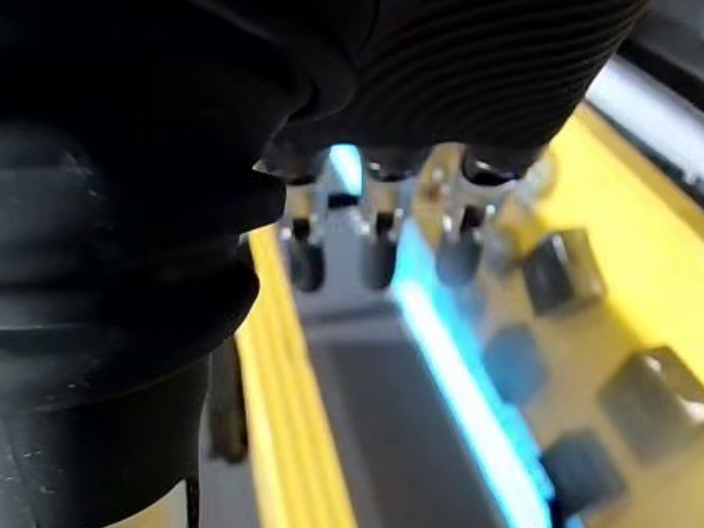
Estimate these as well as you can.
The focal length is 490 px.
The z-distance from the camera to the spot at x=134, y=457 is 7cm.
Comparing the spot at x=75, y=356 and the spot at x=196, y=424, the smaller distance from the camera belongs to the spot at x=75, y=356.
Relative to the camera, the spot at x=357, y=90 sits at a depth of 9cm.
